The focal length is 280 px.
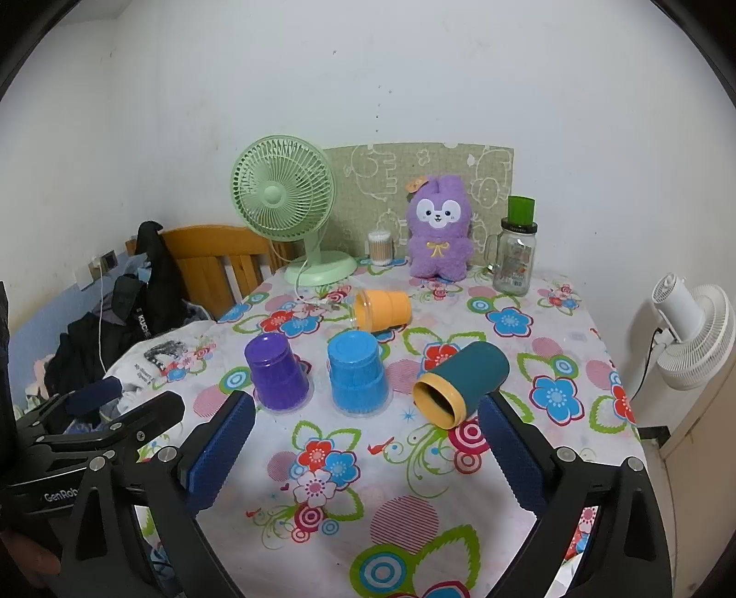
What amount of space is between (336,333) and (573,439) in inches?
14.58

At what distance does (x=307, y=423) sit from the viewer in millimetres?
304

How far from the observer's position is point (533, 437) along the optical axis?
0.075m

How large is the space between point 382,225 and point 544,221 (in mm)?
393

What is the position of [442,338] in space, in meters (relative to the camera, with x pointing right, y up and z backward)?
(0.115, -0.035, -0.412)

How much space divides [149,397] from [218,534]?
0.265 metres

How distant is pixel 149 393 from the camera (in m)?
0.343

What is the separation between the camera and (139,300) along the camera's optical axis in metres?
0.749

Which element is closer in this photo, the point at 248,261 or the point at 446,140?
the point at 446,140

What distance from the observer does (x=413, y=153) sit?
1.798 feet

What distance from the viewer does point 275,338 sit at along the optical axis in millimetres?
311

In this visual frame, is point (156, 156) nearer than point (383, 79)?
No

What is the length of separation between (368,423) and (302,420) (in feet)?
0.251

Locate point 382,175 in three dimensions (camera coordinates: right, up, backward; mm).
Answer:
(38, 323, -596)

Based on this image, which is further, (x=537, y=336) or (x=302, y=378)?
(x=537, y=336)

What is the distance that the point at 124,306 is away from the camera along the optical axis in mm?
755

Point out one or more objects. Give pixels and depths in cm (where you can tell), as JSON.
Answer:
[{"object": "purple plush", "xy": [439, 230], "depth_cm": 53.1}, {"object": "glass jar", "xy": [514, 255]}, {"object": "orange cup", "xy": [384, 309], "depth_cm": 40.6}, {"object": "green fan", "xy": [287, 198], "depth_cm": 46.9}, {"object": "teal cup", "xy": [462, 384], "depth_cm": 26.3}]

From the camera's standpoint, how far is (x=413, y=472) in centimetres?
24.2
